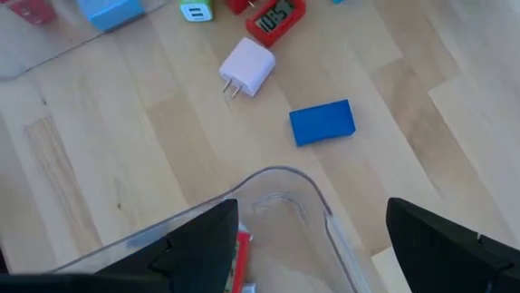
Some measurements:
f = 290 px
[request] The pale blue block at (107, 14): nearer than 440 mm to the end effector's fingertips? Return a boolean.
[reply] True
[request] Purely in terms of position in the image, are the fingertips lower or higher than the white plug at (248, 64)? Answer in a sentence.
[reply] The fingertips are lower in the image.
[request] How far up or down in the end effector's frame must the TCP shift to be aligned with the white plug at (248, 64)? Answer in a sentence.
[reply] The up/down move of the end effector in its own frame that lines it up with the white plug at (248, 64) is 4.3 cm up.
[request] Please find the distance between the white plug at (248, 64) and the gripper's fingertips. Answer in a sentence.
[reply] The white plug at (248, 64) lies roughly 23.0 cm from the fingertips.
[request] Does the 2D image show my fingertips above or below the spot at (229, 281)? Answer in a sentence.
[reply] In the 2D image, the fingertips are above the spot at (229, 281).
